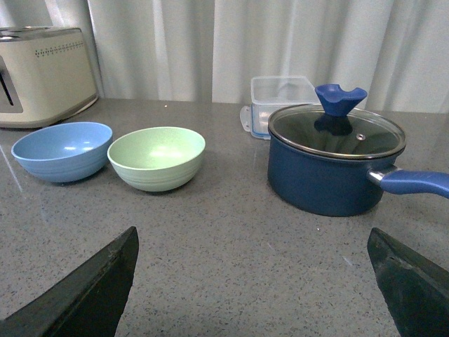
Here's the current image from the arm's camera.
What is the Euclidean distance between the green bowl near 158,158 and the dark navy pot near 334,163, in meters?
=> approximately 0.266m
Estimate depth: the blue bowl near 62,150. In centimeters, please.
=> approximately 45.5cm
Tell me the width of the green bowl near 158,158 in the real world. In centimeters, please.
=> approximately 12.3cm
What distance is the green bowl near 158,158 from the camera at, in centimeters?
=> approximately 44.3cm
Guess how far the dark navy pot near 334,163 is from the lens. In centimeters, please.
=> approximately 30.2cm
